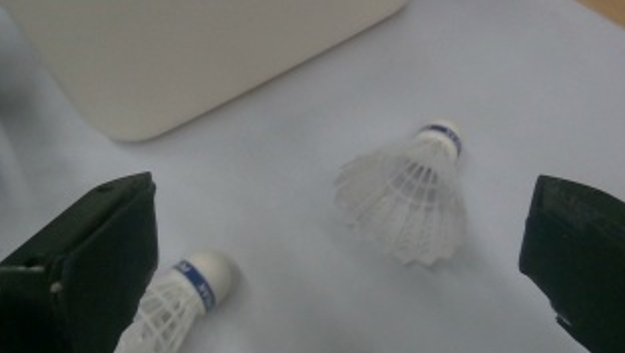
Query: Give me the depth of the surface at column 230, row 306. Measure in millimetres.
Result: 208
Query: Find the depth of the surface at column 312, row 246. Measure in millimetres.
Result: 226
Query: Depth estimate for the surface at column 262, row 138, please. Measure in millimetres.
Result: 258
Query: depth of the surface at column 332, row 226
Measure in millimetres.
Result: 232
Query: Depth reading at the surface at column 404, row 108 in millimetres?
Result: 275
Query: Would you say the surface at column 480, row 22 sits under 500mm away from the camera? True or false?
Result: True
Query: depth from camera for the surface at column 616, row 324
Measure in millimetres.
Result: 70
